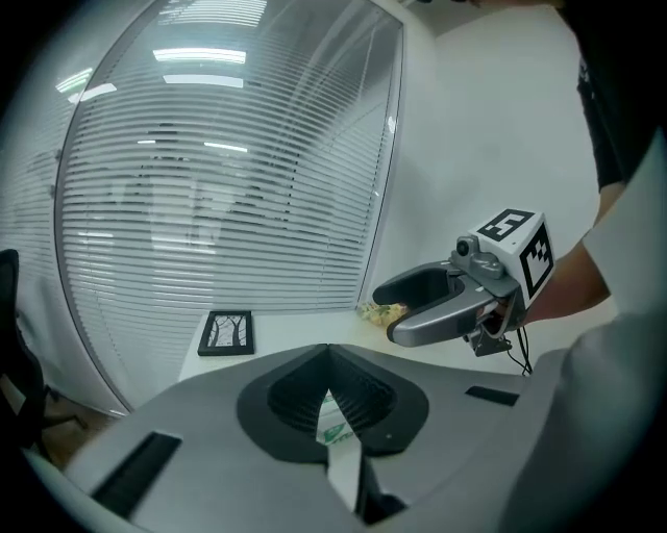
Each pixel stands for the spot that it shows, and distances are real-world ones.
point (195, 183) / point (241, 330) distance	396 mm
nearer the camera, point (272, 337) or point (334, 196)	Point (272, 337)
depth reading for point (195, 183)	295 mm
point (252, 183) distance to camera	361 mm
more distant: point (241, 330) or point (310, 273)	Point (310, 273)
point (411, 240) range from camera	592 mm
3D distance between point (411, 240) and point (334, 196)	355 mm
